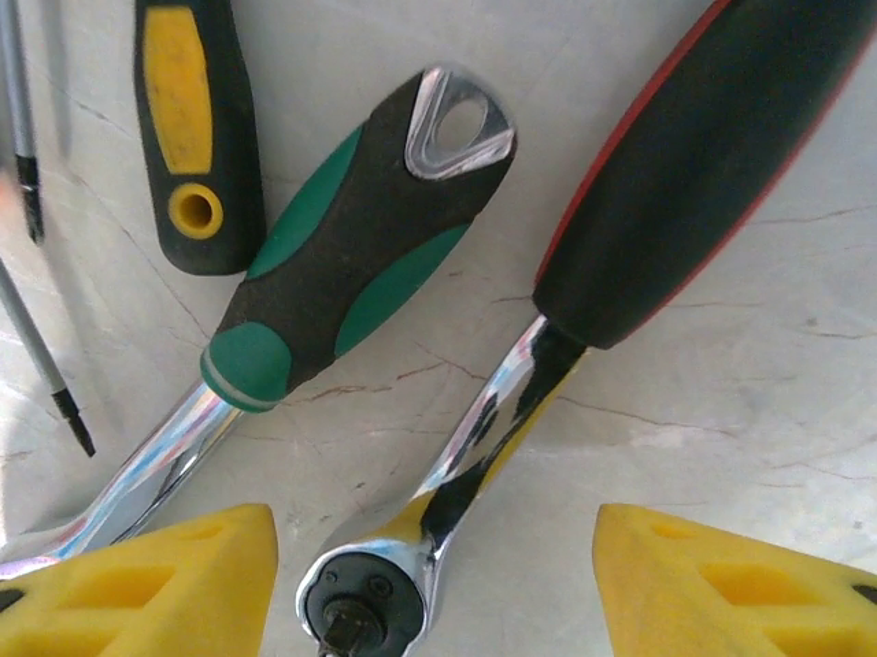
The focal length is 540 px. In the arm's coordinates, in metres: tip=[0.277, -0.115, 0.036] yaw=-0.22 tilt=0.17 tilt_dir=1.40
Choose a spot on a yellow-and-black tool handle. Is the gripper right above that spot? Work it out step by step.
Yellow-and-black tool handle: pixel (185, 123)
Where the gripper would land: (435, 509)
Error right in the image: about -0.035 m
Error up in the image: about 0.067 m
Image right, in the arm's axes = (cos(yaw), sin(yaw)) = (cos(-0.22), sin(-0.22)) = (0.976, -0.218)
Image up, in the arm's axes = (-sin(yaw), cos(yaw)) = (0.218, 0.976)
Move = error right * image right + error up * image up = -0.035 * (0.976, -0.218) + 0.067 * (0.218, 0.976) = (-0.020, 0.073) m
Goal = tip + move = (0.277, -0.115) + (-0.020, 0.073) = (0.257, -0.042) m
Length of the move = sqrt((-0.020)^2 + 0.073^2) = 0.076 m
Lined up (within 0.02 m)? 0.076 >= 0.02, so no
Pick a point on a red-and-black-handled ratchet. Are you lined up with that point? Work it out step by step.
Red-and-black-handled ratchet: pixel (644, 205)
Where the gripper would land: (435, 509)
Error right in the image: about 0.032 m
Error up in the image: about 0.054 m
Image right, in the arm's axes = (cos(yaw), sin(yaw)) = (cos(-0.22), sin(-0.22)) = (0.976, -0.218)
Image up, in the arm's axes = (-sin(yaw), cos(yaw)) = (0.218, 0.976)
Move = error right * image right + error up * image up = 0.032 * (0.976, -0.218) + 0.054 * (0.218, 0.976) = (0.043, 0.046) m
Goal = tip + move = (0.277, -0.115) + (0.043, 0.046) = (0.320, -0.069) m
Length of the move = sqrt(0.043^2 + 0.046^2) = 0.063 m
Lined up (within 0.02 m)? 0.063 >= 0.02, so no
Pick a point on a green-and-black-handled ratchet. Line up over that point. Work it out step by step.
Green-and-black-handled ratchet: pixel (356, 247)
Where the gripper would land: (435, 509)
Error right in the image: about -0.011 m
Error up in the image: about 0.049 m
Image right, in the arm's axes = (cos(yaw), sin(yaw)) = (cos(-0.22), sin(-0.22)) = (0.976, -0.218)
Image up, in the arm's axes = (-sin(yaw), cos(yaw)) = (0.218, 0.976)
Move = error right * image right + error up * image up = -0.011 * (0.976, -0.218) + 0.049 * (0.218, 0.976) = (0.000, 0.050) m
Goal = tip + move = (0.277, -0.115) + (0.000, 0.050) = (0.277, -0.065) m
Length of the move = sqrt(0.000^2 + 0.050^2) = 0.050 m
Lined up to begin with (within 0.02 m)? 0.050 >= 0.02, so no
